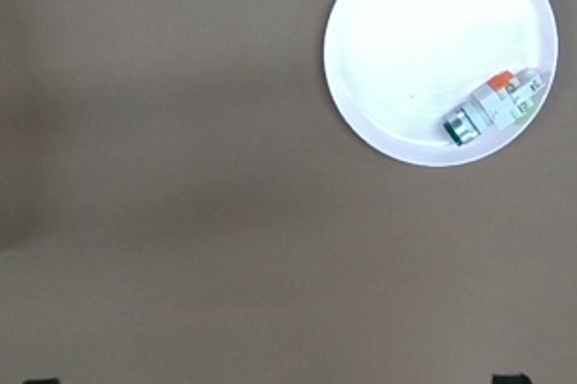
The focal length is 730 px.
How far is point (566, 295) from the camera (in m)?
0.637
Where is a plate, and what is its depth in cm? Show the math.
Location: (444, 12)
Edge pixels: (325, 49), (557, 49)
Apparent span = 557 − 325 = 232 px
Physical span ≈ 18.5 cm
Depth = focal length × physical span / apparent span = 730 × 18.5 / 232 = 58.2 cm
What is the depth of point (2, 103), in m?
0.607
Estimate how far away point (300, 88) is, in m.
0.600
